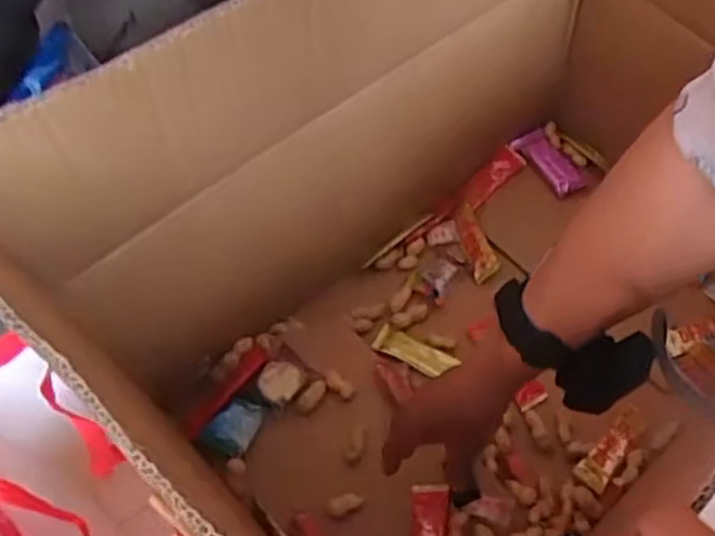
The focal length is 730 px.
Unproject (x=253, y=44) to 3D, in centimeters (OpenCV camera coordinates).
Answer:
(-5.7, -13.1, 45.5)

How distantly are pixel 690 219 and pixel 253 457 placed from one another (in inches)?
18.51

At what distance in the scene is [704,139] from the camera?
300mm

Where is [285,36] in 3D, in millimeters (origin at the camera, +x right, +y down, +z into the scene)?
(-40, -139, 464)

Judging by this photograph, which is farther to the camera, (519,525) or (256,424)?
(256,424)

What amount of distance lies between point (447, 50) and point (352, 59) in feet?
0.49

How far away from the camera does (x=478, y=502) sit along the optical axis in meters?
0.64

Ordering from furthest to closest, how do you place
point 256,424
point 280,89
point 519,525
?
point 256,424, point 519,525, point 280,89

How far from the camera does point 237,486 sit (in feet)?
2.24

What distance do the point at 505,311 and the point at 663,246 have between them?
4.76 inches

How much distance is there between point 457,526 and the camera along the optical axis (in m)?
0.63

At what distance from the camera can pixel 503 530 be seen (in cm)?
62.9

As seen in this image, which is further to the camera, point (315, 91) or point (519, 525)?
point (519, 525)

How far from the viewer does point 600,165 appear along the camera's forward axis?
81.2 cm

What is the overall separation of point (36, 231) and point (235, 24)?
0.539ft

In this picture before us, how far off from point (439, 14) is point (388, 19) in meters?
0.07

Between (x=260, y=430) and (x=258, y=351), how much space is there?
7.4 centimetres

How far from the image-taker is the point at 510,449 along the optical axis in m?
0.66

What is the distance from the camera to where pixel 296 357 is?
28.33 inches

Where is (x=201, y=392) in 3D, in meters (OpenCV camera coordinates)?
(-0.137, 0.116, 0.715)

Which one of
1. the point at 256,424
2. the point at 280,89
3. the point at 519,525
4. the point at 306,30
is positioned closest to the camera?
the point at 306,30

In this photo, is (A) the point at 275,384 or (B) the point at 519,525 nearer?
(B) the point at 519,525

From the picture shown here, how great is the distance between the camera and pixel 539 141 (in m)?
0.83
